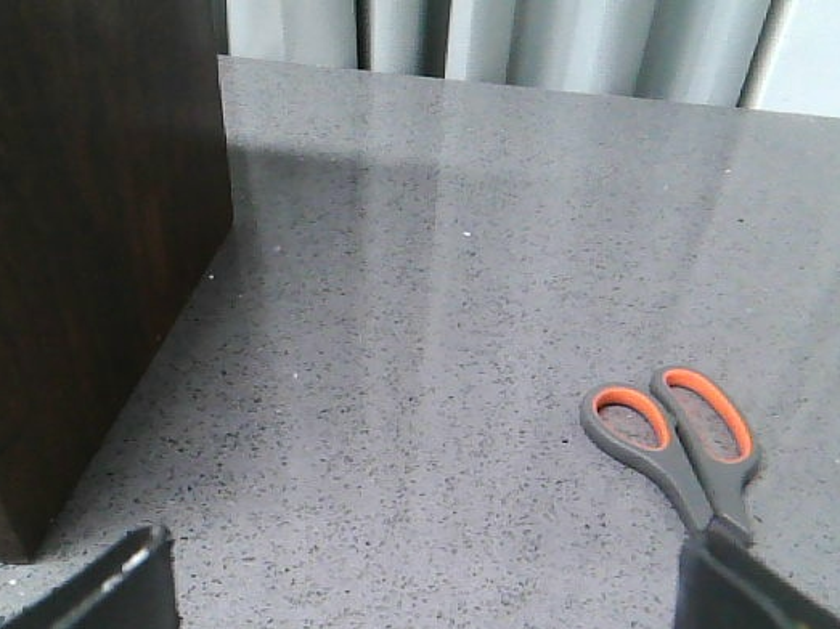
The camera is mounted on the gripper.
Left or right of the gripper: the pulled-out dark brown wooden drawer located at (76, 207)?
left
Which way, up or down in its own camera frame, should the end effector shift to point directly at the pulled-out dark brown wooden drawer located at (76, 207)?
up
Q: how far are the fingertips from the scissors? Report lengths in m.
0.26
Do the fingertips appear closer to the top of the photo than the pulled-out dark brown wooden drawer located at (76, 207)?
no
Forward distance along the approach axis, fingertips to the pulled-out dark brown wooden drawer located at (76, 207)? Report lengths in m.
0.20
